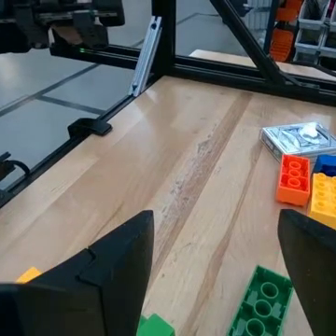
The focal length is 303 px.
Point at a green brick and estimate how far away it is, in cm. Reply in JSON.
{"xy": [265, 299], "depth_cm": 22.2}
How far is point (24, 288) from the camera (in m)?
0.036
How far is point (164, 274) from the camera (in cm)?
25.8
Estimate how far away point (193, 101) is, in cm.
51.8
